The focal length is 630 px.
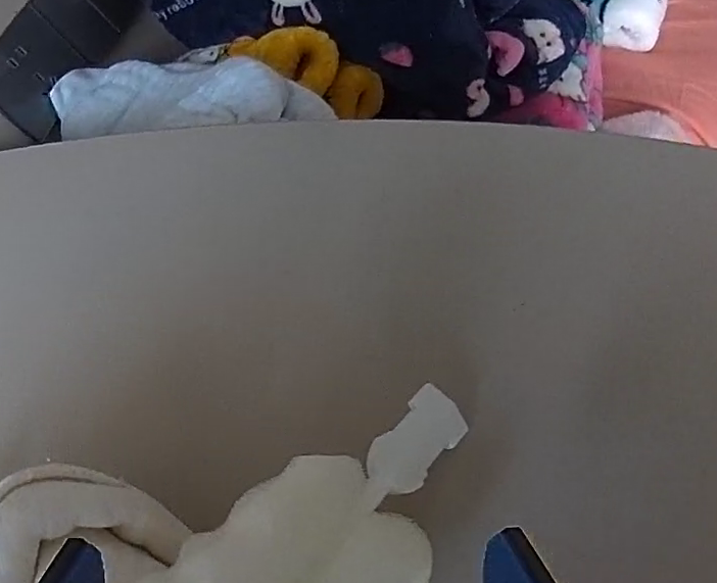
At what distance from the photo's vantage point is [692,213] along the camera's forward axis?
180 mm

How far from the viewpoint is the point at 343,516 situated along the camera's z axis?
0.135 meters

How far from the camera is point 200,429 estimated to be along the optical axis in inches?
8.15

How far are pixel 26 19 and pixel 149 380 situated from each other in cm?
37.0

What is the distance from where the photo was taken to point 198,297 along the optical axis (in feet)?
0.777

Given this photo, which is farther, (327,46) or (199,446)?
(327,46)

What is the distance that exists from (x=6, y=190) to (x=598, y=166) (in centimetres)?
33.4

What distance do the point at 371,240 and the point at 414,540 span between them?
11.1 centimetres

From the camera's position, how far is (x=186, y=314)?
235 millimetres

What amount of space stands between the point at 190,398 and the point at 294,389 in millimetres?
42

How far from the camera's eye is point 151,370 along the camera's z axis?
0.749 ft

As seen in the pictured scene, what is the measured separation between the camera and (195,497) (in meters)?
0.195

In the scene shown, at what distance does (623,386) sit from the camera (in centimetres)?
16.4

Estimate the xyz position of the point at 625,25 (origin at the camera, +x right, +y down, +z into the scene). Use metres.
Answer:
(0.263, -0.266, 0.536)

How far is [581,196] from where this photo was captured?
0.198 meters

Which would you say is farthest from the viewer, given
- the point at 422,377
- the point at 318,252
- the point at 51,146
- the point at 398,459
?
the point at 51,146

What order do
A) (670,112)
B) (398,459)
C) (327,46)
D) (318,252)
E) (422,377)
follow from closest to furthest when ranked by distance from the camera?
(398,459) < (422,377) < (318,252) < (327,46) < (670,112)

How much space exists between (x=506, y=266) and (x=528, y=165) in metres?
0.041

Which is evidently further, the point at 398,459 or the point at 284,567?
the point at 398,459

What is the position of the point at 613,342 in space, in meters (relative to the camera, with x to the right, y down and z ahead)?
(0.074, 0.013, 0.171)

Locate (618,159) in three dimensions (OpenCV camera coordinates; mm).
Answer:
(89, -47, 199)

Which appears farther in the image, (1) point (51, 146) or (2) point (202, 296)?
(1) point (51, 146)

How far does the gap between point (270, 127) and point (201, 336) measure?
0.335 feet
